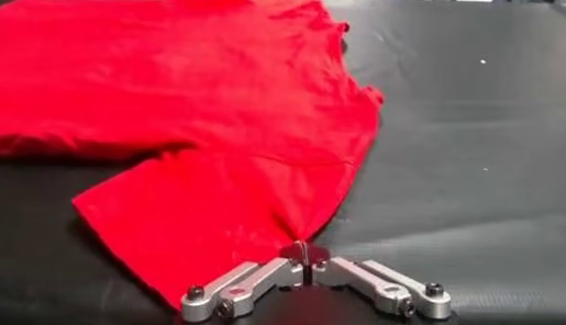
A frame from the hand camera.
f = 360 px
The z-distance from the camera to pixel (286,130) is 306 mm.
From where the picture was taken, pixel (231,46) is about 416 mm away.
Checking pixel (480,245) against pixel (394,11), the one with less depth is pixel (480,245).
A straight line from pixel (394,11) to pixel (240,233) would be 436 mm long.
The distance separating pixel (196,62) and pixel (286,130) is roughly 152 mm.
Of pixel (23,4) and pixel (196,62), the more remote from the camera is pixel (23,4).
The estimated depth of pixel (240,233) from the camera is 231 mm.
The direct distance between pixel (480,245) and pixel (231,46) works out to 323 mm.
